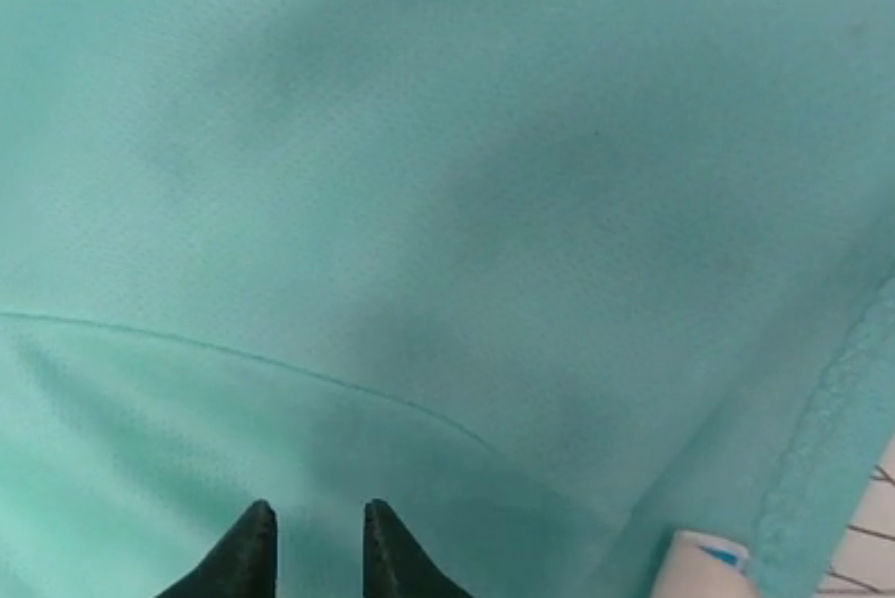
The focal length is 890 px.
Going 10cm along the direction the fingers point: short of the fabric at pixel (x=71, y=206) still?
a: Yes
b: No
b
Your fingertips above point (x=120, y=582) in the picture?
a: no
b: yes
b
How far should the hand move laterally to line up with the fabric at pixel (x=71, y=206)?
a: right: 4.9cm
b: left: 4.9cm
b
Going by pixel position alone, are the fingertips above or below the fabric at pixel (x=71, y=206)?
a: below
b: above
a
